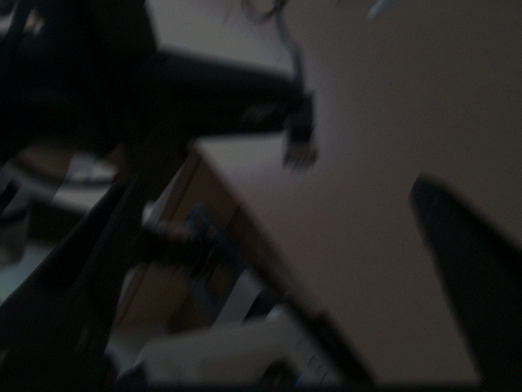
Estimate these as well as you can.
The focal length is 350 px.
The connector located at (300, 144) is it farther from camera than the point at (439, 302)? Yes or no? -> no
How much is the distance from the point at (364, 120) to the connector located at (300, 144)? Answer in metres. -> 0.373 meters
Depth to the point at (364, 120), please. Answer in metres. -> 0.477 meters
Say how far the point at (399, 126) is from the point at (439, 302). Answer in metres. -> 0.209 meters
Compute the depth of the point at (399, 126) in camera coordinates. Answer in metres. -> 0.438 meters
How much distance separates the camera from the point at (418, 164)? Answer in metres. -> 0.416 meters
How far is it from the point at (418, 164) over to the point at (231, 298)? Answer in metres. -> 0.368 meters
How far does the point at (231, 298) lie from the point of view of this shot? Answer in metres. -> 0.603 meters
